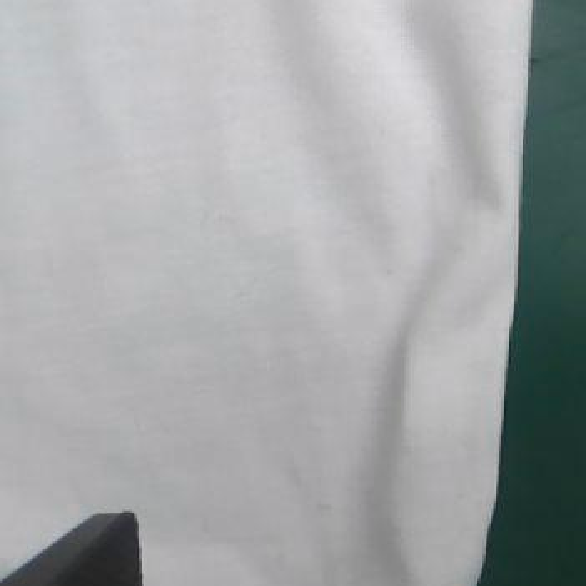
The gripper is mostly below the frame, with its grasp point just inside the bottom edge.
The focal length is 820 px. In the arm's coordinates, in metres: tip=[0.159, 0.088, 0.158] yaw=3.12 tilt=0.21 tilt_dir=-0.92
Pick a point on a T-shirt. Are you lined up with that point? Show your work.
T-shirt: at (179, 247)
Spot straight below the gripper: (420, 432)
Gap right in the picture ≈ -0.058 m
Gap up in the picture ≈ 0.042 m
Picture right, in the arm's axes = (cos(yaw), sin(yaw)) = (cos(3.12), sin(3.12)) = (-1.000, 0.022)
Picture up, in the arm's axes = (-sin(yaw), cos(yaw)) = (-0.022, -1.000)
Move = gap right × picture right + gap up × picture up = -0.058 × (-1.000, 0.022) + 0.042 × (-0.022, -1.000) = (0.057, -0.043) m
New position = tip + move = (0.159, 0.088) + (0.057, -0.043) = (0.216, 0.045) m
Distance to move = √(0.057² + (-0.043)²) = 0.071 m
Lined up (within 0.02 m)? 0.071 ≥ 0.02, so no
